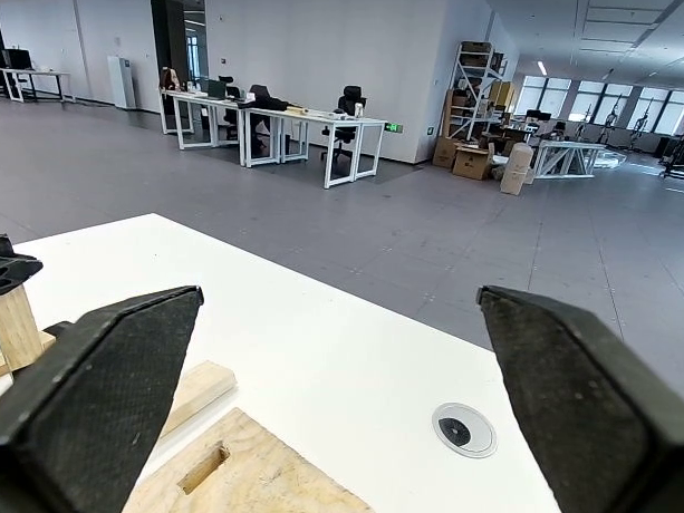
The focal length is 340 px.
[request] What depth does the camera see the short wooden crossbar seen at (16, 327) at? I need it in millimetres.
[reply] From where the picture was taken, the short wooden crossbar seen at (16, 327) is about 251 mm away.
[request] Compute the depth of the surface at (307, 413) in camera coordinates. I need it in millimetres.
[reply] Seen from the camera, the surface at (307, 413) lies at a depth of 311 mm.
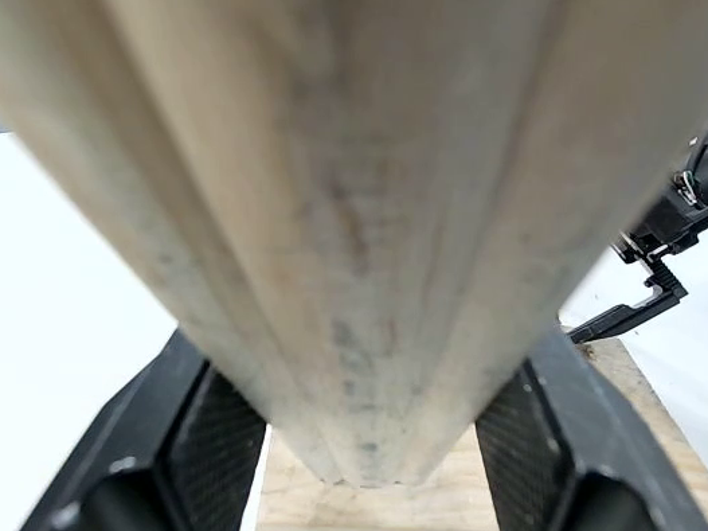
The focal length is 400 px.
[request] What depth does the camera see the leaning leg seen at (356, 191) at? I need it in millimetres.
[reply] From where the picture was taken, the leaning leg seen at (356, 191) is about 34 mm away.
[request] Compute the depth of the surface at (538, 360) in camera coordinates. I need it in millimetres.
[reply] Seen from the camera, the surface at (538, 360) lies at a depth of 60 mm.
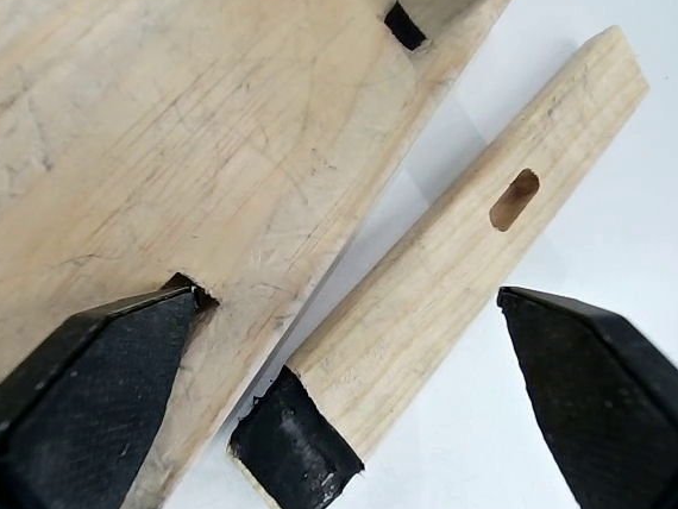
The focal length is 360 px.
[request] What depth does the camera see the board seen at (131, 111) at? I need it in millimetres.
[reply] From where the picture was taken, the board seen at (131, 111) is about 104 mm away.
[request] Compute the depth of the loose leg seen at (475, 255) in camera coordinates. I need it in millimetres.
[reply] Seen from the camera, the loose leg seen at (475, 255) lies at a depth of 128 mm.
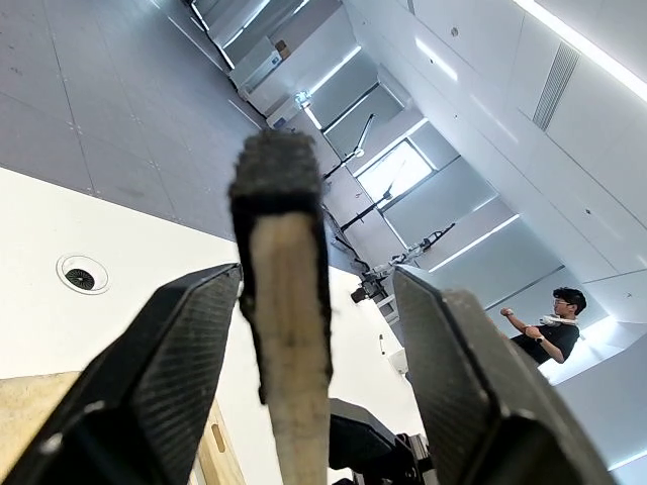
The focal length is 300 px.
[request] What depth does the camera see the crossbar seen at (292, 304) at? I need it in millimetres.
[reply] From where the picture was taken, the crossbar seen at (292, 304) is about 70 mm away.
[request] Compute the depth of the round port seen at (83, 273) in camera coordinates. I need it in millimetres.
[reply] Seen from the camera, the round port seen at (83, 273) lies at a depth of 355 mm.
